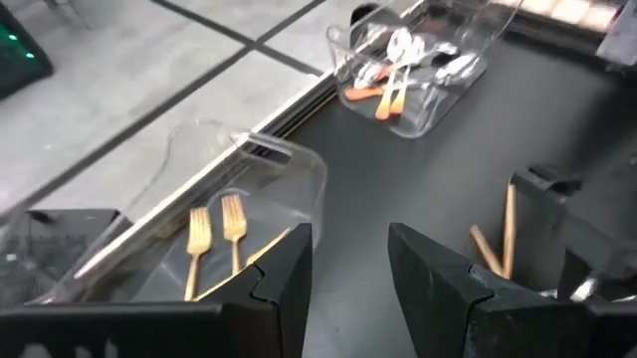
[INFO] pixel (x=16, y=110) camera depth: 187.4 centimetres
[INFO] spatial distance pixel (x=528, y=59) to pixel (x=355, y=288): 46.4 centimetres
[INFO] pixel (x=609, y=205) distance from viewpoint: 21.0 centimetres
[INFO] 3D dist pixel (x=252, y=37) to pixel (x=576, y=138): 208.5 centimetres
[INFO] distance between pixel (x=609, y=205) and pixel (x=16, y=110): 262.5 centimetres
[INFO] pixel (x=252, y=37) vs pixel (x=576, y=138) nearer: Pixel (x=576, y=138)
